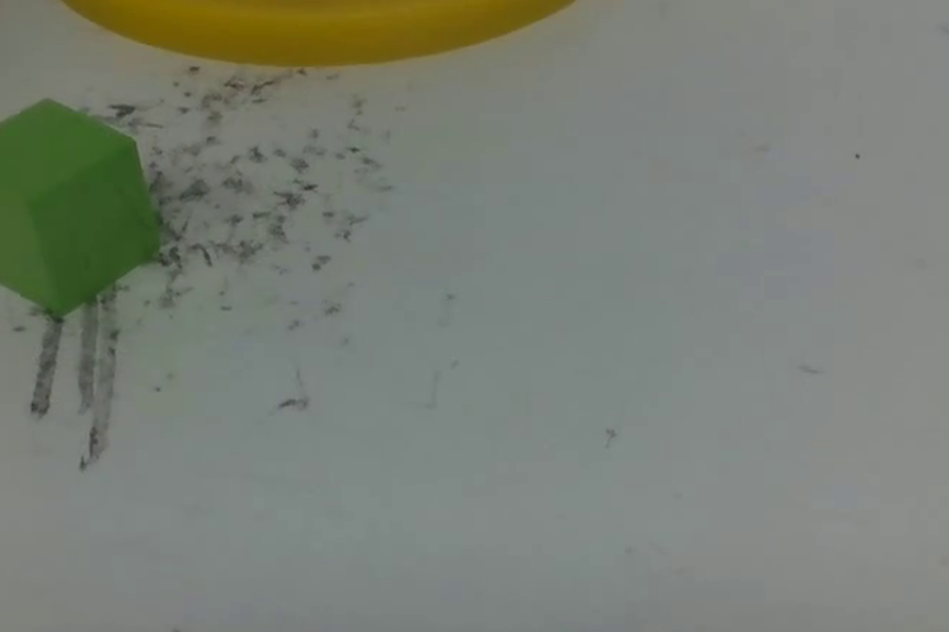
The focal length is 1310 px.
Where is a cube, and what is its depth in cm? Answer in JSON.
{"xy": [44, 179], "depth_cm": 30.7}
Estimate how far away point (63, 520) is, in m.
0.275
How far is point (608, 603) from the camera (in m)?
0.257
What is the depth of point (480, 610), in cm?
25.7
